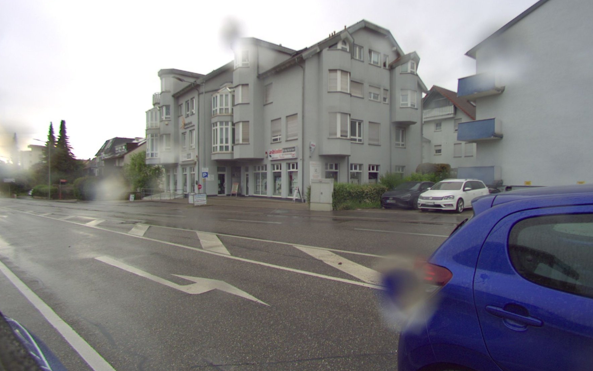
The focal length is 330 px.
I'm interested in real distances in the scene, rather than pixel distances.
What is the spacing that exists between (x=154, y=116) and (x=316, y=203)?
81.5 feet

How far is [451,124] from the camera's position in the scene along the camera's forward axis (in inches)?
1499

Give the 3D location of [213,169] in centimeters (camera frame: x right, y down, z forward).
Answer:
(-724, -134, 2912)

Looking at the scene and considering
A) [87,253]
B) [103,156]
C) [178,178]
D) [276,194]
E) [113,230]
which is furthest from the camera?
[103,156]

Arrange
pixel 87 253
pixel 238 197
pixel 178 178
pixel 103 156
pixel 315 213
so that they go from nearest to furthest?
1. pixel 87 253
2. pixel 315 213
3. pixel 238 197
4. pixel 178 178
5. pixel 103 156

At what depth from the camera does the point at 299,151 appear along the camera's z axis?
73.6ft

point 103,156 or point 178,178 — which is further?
point 103,156

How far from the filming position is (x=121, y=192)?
44.9 meters

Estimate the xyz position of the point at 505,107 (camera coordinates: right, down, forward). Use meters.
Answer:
(12.12, -4.37, 19.15)

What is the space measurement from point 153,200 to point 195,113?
10.4m

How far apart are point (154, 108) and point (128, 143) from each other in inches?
1739

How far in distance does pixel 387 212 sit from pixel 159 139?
27254 millimetres

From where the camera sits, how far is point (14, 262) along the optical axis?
6885 millimetres

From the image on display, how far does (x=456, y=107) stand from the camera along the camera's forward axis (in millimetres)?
37414

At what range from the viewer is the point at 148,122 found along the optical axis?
3487cm

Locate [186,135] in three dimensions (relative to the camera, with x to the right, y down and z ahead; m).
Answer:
(-10.19, -4.47, 31.08)

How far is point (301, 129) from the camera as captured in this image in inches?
878

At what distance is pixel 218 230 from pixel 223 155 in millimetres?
17052

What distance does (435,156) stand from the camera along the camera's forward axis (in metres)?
39.8

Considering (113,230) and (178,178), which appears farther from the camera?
(178,178)

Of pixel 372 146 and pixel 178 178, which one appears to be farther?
pixel 178 178

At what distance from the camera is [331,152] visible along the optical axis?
2215 cm

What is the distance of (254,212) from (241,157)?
9.36 meters
